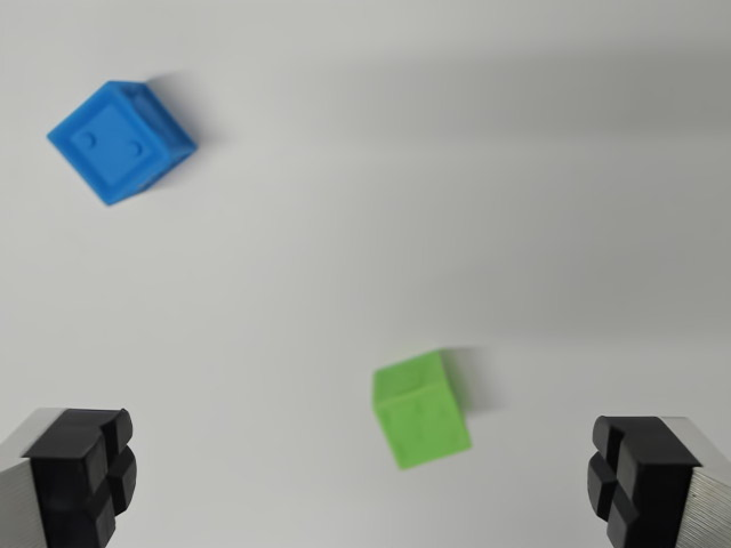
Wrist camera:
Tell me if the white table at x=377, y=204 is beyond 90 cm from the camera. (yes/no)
No.
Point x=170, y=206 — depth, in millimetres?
That's 410 mm.
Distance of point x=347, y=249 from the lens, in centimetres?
Somewhere near 41.5 cm.
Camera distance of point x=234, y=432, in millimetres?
459 mm from the camera.
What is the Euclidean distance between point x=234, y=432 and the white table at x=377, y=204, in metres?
It comes to 0.213 m.
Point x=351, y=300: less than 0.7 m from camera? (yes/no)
Yes.
